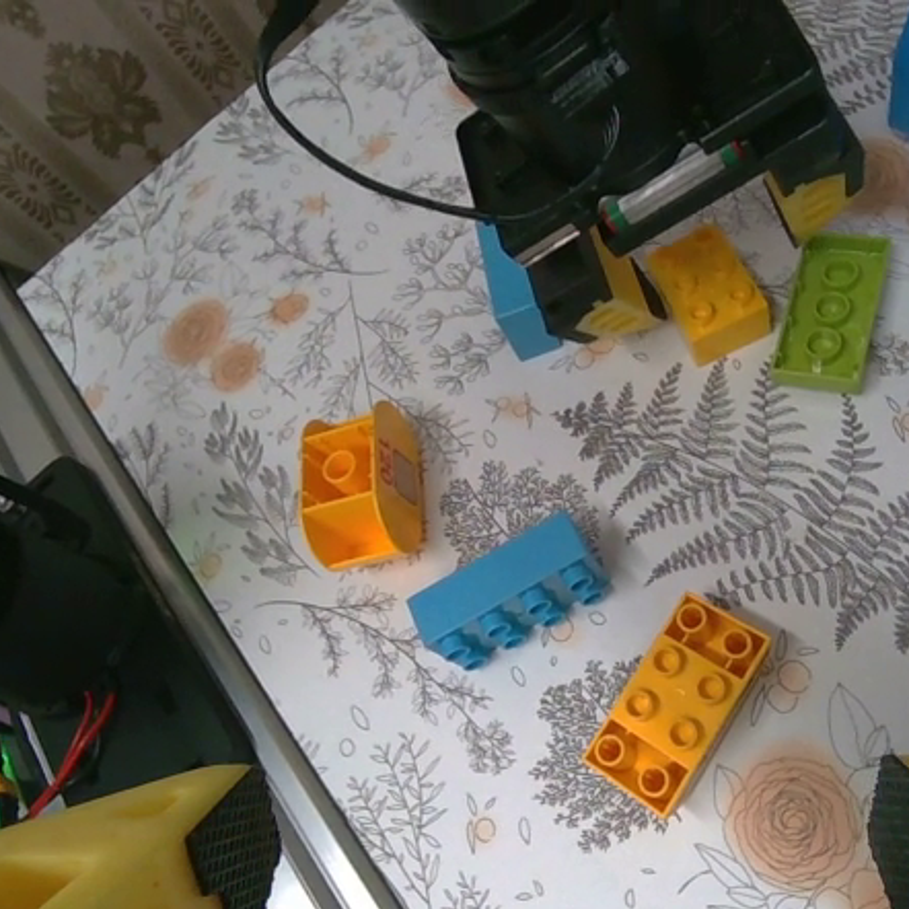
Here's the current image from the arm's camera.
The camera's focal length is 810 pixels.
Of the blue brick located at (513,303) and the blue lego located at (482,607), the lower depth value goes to the blue lego.
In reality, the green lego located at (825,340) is 0.031 metres wide.
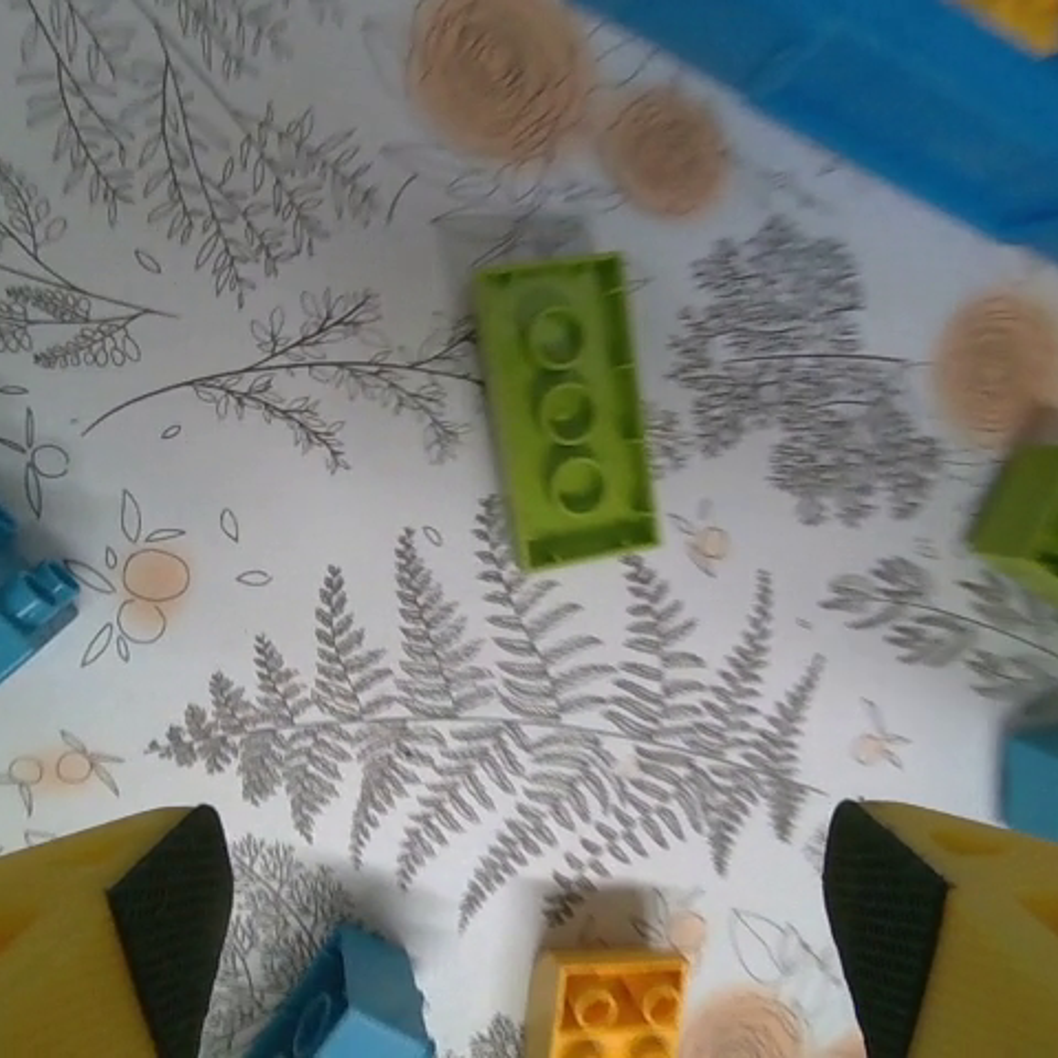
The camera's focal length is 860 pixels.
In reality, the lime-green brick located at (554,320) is 0.033 metres wide.
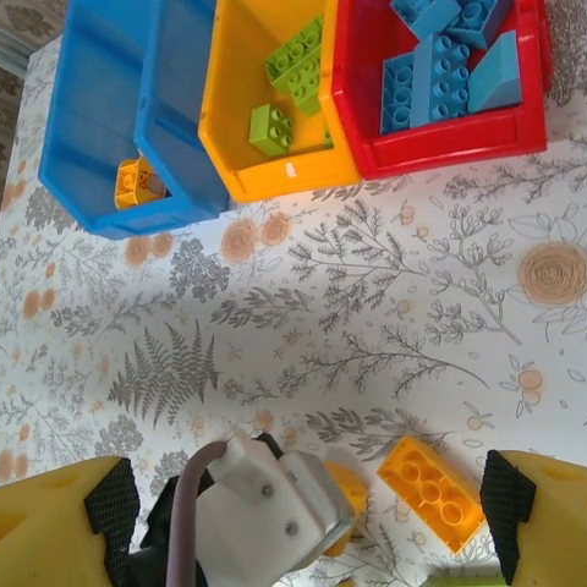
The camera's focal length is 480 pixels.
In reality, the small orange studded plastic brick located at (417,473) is 0.035 metres wide.
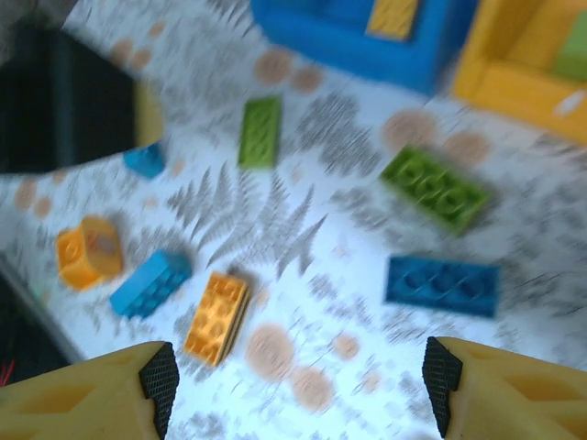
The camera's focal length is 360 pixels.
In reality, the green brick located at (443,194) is 0.032 metres wide.
